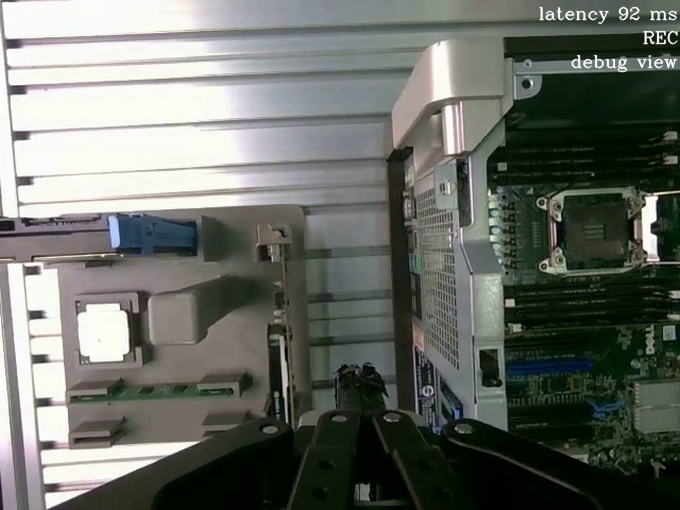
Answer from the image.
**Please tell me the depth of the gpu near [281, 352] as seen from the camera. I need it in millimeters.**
299

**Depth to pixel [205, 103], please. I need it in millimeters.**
371

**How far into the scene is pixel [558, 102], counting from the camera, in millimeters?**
271

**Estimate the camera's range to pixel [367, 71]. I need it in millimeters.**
373

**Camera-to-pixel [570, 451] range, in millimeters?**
362

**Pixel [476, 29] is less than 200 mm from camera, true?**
nope

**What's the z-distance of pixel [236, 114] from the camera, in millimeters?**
372

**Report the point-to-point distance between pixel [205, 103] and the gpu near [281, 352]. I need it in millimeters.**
231

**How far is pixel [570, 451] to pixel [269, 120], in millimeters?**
394

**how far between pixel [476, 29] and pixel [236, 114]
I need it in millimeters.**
229

